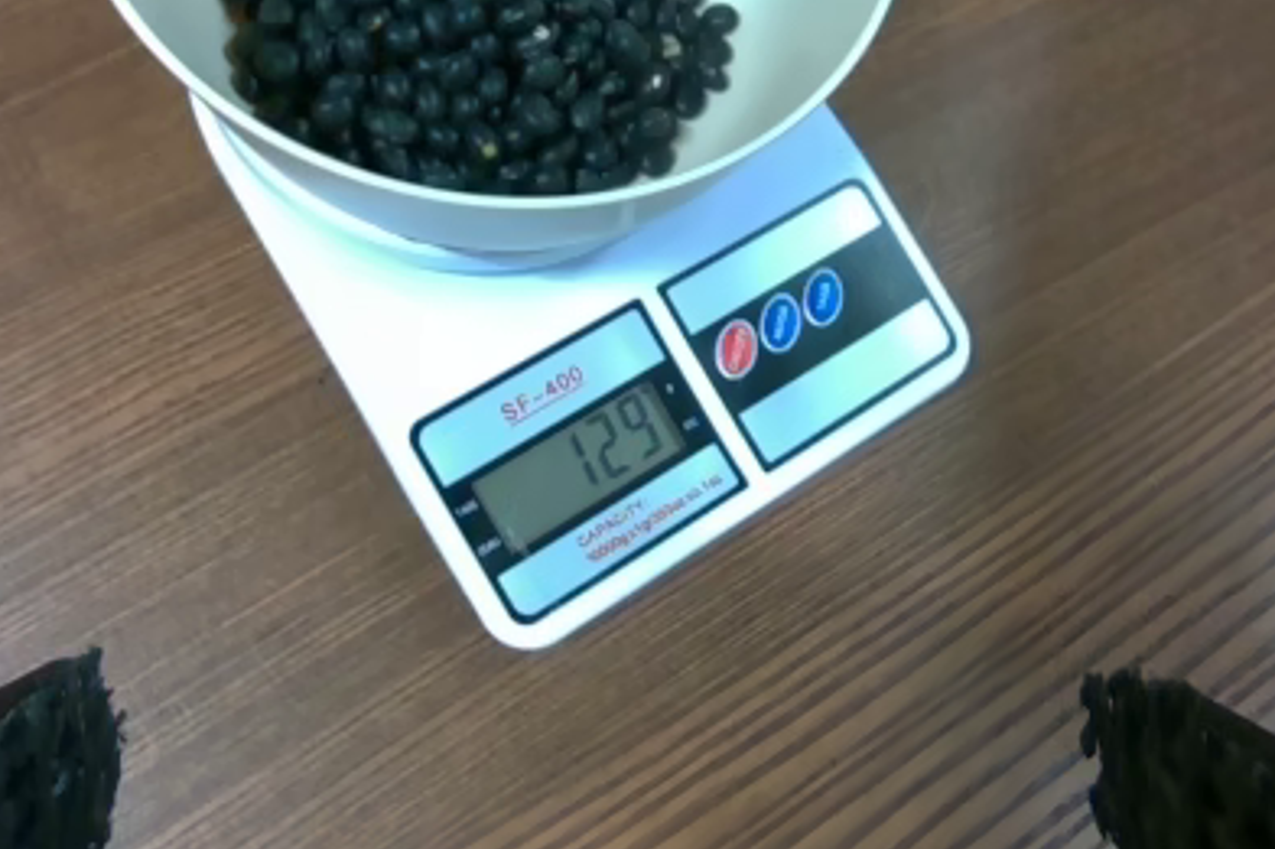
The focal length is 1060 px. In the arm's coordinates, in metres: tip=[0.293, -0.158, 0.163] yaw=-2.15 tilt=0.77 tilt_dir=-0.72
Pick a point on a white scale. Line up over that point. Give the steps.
White scale: at (616, 395)
Spot straight below the gripper: (532, 696)
Offset right in the image: about 0.017 m
Offset up in the image: about 0.072 m
Image right, in the arm's axes = (cos(yaw), sin(yaw)) = (cos(-2.15), sin(-2.15)) = (-0.547, -0.837)
Image up, in the arm's axes = (-sin(yaw), cos(yaw)) = (0.837, -0.547)
Move = offset right * image right + offset up * image up = 0.017 * (-0.547, -0.837) + 0.072 * (0.837, -0.547) = (0.051, -0.054) m
New position = tip + move = (0.293, -0.158) + (0.051, -0.054) = (0.344, -0.212) m
Length of the move = sqrt(0.051^2 + (-0.054)^2) = 0.074 m
Lined up before the move (within 0.02 m)? 0.074 >= 0.02, so no
